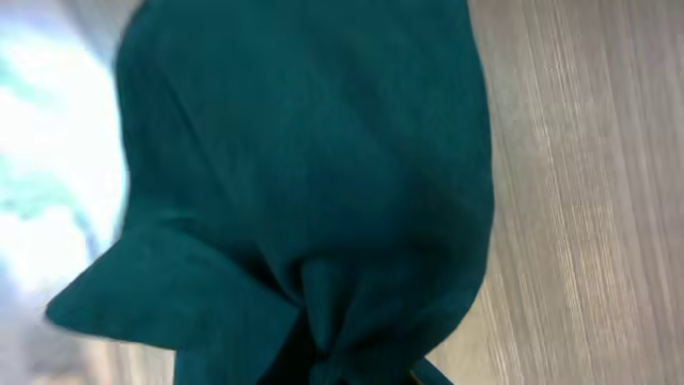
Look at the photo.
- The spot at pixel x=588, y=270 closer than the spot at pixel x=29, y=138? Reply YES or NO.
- NO
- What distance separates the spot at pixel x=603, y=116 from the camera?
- The depth is 32.7 cm.
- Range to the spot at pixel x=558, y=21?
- Depth: 32.0 cm.
